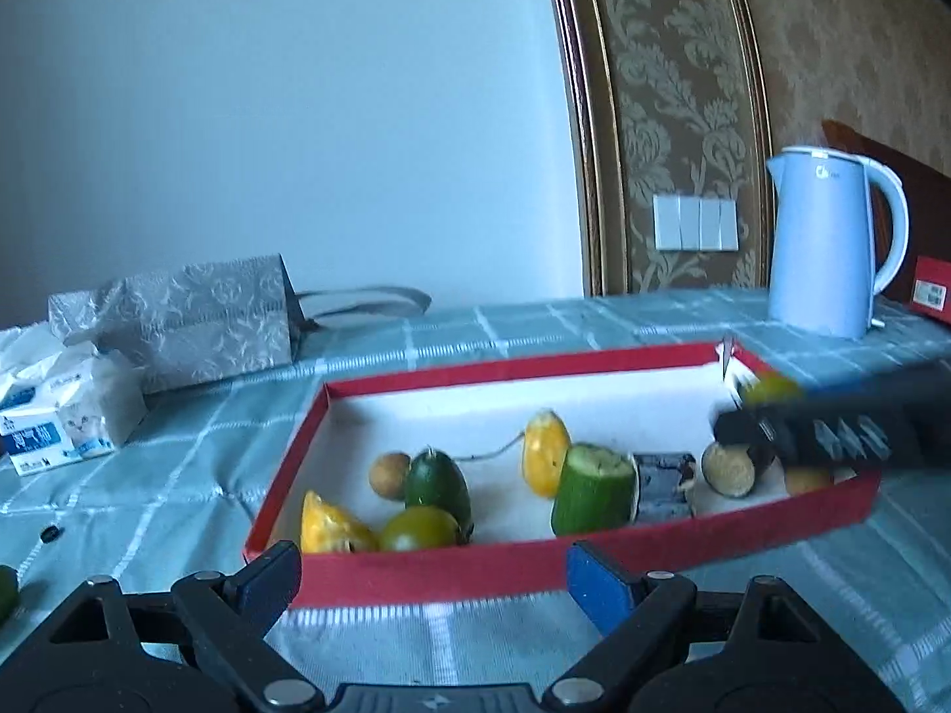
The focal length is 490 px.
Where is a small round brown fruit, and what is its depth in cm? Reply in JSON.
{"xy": [387, 474], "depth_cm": 25.4}
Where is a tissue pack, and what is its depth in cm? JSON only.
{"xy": [62, 403], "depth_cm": 33.2}
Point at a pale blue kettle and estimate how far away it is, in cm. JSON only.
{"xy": [825, 281], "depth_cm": 42.8}
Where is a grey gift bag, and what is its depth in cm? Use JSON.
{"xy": [186, 325], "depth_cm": 46.0}
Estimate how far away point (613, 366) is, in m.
0.343
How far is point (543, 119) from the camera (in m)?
0.649
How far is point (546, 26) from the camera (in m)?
0.550
